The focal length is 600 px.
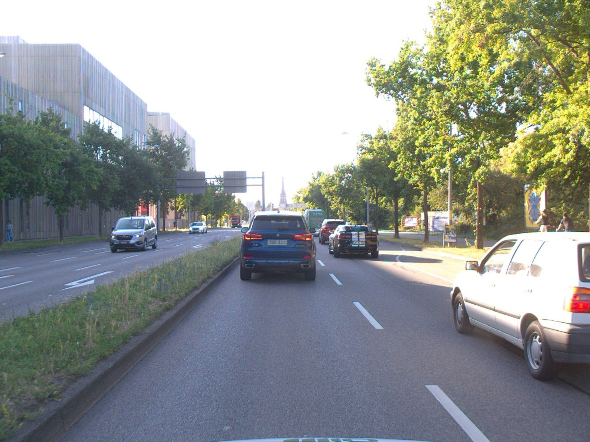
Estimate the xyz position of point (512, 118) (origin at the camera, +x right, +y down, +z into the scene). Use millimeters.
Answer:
(8937, -4015, 24349)

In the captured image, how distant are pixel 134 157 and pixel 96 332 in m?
61.9

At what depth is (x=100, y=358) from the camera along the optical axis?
5616mm

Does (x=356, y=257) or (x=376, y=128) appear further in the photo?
(x=376, y=128)

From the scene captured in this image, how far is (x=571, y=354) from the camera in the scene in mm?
5309

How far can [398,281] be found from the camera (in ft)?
50.5

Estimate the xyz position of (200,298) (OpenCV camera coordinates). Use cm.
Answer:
(-178, 139, 1120)

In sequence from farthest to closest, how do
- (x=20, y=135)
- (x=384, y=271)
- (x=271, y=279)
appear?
(x=20, y=135) → (x=384, y=271) → (x=271, y=279)

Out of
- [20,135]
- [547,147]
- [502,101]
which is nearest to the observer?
[547,147]

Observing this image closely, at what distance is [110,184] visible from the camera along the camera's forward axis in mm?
55015

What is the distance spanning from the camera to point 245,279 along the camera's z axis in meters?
15.0

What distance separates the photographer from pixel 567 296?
5423mm

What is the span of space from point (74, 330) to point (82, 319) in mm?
920

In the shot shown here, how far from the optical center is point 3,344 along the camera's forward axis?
5.71 meters

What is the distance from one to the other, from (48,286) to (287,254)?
5725 mm

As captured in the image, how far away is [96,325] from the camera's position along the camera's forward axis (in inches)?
291

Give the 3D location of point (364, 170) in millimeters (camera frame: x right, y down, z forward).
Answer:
(5614, -3896, 47881)

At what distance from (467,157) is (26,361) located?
2217cm

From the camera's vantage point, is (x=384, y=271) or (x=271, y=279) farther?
(x=384, y=271)

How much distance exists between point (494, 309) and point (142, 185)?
59.5m

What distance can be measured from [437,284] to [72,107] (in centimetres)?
6543

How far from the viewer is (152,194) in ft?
247

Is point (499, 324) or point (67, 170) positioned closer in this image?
point (499, 324)
